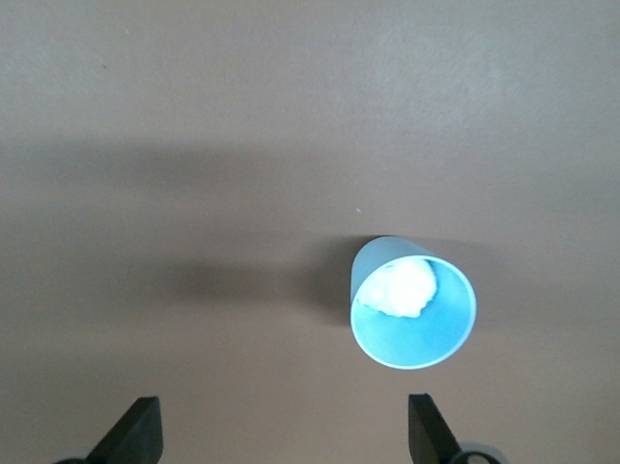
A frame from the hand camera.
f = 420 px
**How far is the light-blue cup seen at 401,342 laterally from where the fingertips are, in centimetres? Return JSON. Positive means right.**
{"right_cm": 7.3}

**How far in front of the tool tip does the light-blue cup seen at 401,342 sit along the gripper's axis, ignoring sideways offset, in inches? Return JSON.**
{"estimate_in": 4.9}

